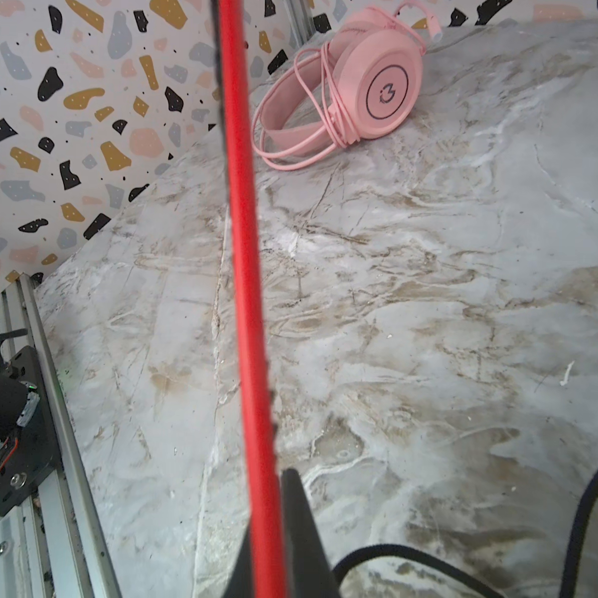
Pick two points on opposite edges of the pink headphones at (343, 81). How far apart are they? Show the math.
Real span: about 13.1 cm
Endpoints: (320, 47), (381, 136)
Span in pixels = sqrt((381 - 320)^2 + (136 - 47)^2) = 108 px
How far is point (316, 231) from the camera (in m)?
0.368
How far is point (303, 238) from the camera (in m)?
0.370
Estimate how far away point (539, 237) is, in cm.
26.6
